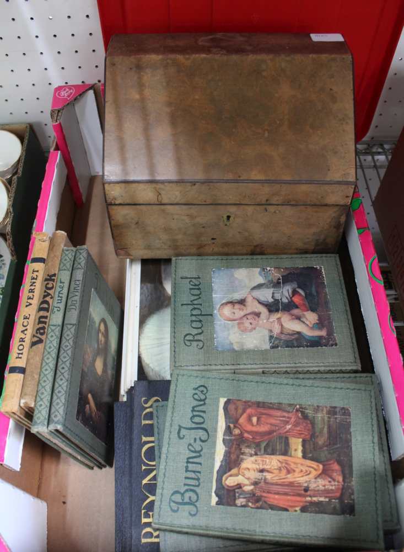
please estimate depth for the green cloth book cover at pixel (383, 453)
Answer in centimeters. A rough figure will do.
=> Around 73 cm.
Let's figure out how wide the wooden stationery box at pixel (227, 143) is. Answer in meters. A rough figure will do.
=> roughly 0.26 m
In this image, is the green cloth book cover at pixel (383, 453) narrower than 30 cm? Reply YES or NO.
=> YES
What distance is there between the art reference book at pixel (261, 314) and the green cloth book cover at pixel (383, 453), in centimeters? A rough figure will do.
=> 19 cm
